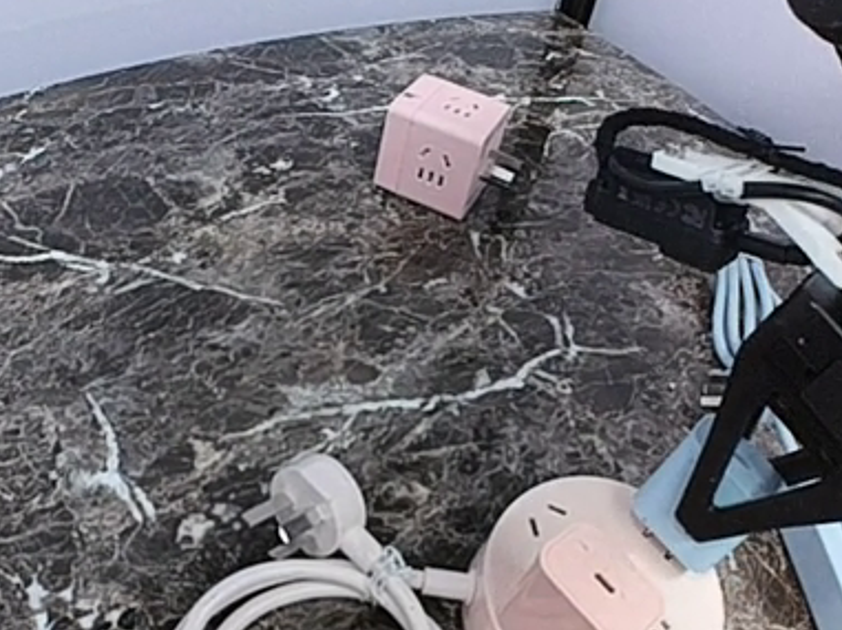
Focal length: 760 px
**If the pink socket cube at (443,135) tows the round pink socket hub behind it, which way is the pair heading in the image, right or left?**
left

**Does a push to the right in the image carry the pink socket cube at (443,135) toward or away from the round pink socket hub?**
toward

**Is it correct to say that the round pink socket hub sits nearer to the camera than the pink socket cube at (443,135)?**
yes

